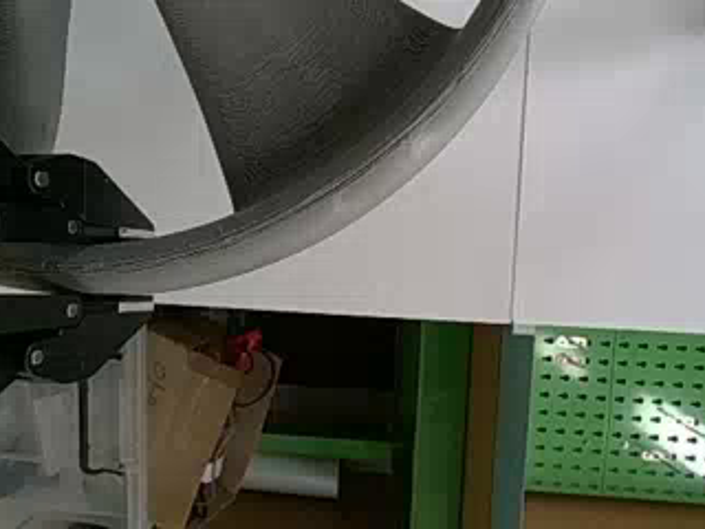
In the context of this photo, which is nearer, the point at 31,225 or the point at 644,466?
the point at 31,225

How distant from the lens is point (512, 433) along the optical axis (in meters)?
0.438

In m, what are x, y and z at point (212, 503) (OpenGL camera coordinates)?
(-0.263, -0.449, -0.879)

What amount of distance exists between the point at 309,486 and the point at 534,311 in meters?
0.992

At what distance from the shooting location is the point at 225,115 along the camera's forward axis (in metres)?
0.139

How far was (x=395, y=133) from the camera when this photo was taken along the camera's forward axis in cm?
11.5

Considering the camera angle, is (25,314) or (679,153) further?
(679,153)

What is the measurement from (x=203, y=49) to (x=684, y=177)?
43.3 centimetres

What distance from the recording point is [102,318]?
0.125 meters

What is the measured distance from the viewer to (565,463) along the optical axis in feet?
4.268

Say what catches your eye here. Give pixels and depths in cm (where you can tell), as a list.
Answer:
- clear plastic bin (49, 439)
- dark grey wheel (338, 203): 11.7 cm
- cardboard box (181, 430): 77.8 cm

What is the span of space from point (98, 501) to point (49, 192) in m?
0.841

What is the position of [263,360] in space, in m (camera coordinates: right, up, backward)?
(-0.175, -0.188, -0.927)

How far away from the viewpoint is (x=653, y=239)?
1.376 feet

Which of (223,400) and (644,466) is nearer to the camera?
(223,400)

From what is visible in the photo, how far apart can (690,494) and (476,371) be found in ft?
3.892

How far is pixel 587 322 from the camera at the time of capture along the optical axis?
42.5cm

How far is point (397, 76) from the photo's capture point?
0.450 ft
